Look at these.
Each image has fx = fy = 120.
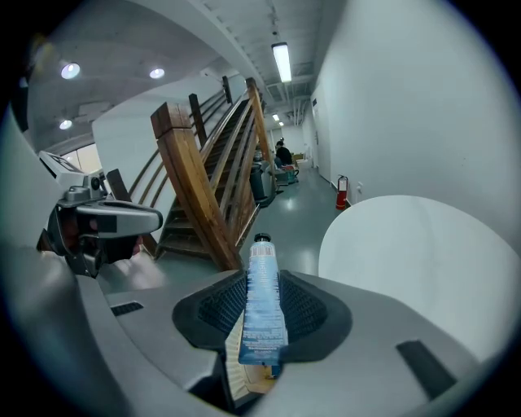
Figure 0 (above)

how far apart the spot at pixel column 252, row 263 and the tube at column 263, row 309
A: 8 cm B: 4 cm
B
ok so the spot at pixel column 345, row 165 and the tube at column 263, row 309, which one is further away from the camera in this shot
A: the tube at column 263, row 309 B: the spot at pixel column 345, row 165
B
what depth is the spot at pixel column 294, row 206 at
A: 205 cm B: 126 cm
A
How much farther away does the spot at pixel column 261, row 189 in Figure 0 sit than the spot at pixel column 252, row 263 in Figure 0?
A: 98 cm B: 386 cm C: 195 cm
C
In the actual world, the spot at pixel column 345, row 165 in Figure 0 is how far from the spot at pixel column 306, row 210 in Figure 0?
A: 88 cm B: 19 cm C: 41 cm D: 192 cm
A
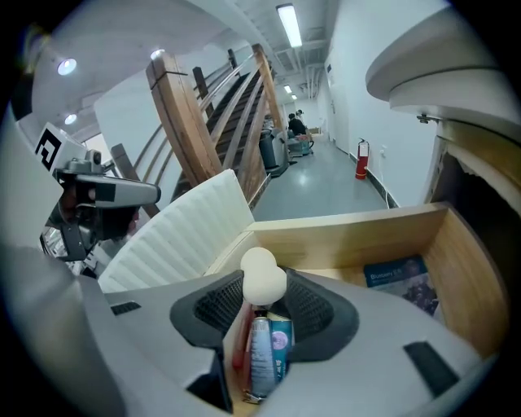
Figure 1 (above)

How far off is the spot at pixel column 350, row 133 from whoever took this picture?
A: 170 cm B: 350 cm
A
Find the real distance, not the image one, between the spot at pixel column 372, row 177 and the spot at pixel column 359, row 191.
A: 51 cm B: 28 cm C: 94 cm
B
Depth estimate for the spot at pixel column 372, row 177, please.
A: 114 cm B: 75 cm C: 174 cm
A
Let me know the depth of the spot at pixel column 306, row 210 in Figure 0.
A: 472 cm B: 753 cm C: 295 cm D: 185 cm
D
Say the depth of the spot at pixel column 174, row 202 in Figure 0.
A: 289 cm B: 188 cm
B
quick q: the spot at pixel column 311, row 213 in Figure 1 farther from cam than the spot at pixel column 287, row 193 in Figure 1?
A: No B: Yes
A
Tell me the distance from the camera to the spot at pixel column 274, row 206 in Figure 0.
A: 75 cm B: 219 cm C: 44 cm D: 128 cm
B
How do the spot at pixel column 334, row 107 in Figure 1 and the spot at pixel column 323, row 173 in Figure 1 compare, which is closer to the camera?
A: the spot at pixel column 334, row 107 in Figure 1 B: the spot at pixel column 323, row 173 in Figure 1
B
